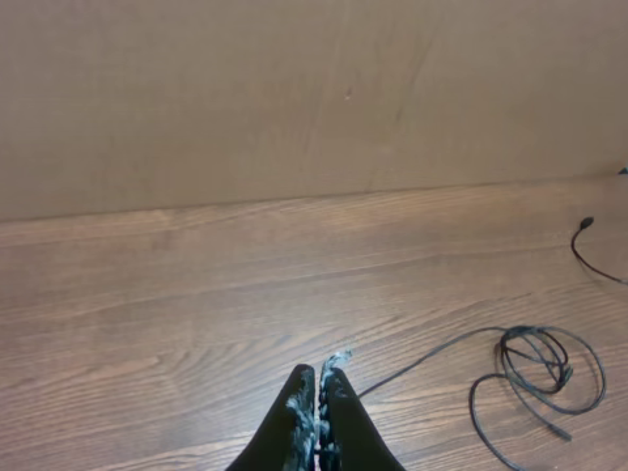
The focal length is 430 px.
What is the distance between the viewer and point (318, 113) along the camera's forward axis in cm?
64.0

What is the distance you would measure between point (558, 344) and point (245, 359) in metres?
0.521

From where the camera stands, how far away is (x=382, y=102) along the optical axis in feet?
2.145

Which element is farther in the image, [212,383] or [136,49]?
[212,383]

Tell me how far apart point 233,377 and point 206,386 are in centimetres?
3.8

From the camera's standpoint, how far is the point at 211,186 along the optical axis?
71.2cm

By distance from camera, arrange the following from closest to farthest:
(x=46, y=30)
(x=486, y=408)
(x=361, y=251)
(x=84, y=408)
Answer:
(x=46, y=30)
(x=84, y=408)
(x=486, y=408)
(x=361, y=251)

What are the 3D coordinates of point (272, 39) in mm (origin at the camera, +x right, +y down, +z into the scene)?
(-51, -242, 526)

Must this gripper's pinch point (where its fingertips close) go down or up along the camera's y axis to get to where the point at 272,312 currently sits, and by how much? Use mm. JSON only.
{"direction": "down", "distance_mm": 83}

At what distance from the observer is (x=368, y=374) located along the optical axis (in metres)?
0.621

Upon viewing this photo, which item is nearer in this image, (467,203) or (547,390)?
(547,390)

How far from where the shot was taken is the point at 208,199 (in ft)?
2.410

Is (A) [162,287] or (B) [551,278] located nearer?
(A) [162,287]

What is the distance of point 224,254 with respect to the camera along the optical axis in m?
0.695

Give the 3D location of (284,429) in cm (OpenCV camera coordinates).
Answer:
(-0.4, 2.9, 6.4)

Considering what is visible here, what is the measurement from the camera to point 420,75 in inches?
24.62

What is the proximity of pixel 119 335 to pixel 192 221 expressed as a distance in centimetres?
21.7

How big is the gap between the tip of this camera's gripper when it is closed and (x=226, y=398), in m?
0.522

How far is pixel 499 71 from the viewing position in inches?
25.75

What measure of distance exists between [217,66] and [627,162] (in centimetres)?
97.9

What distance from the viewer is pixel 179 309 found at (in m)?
0.629

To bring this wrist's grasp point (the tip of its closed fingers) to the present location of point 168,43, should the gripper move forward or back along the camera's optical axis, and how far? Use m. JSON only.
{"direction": "forward", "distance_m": 0.403}

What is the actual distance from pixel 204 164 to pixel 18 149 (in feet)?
0.794

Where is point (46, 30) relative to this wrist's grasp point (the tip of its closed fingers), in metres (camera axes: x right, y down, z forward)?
(-0.287, -0.252, 0.361)

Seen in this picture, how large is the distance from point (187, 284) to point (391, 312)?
325 mm

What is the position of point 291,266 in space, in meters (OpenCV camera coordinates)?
(-0.038, 0.051, 0.706)

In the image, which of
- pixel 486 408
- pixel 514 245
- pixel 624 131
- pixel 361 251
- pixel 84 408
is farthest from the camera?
pixel 624 131
